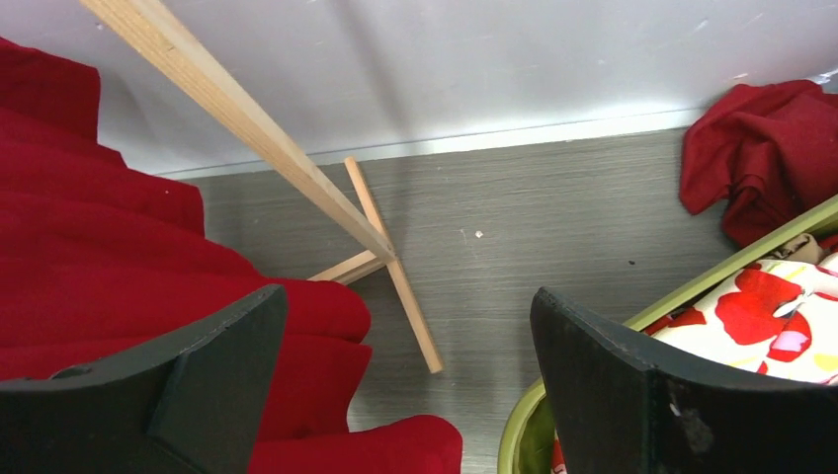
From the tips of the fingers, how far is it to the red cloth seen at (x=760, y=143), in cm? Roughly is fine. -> The fingertips are 42cm from the red cloth seen at (x=760, y=143).
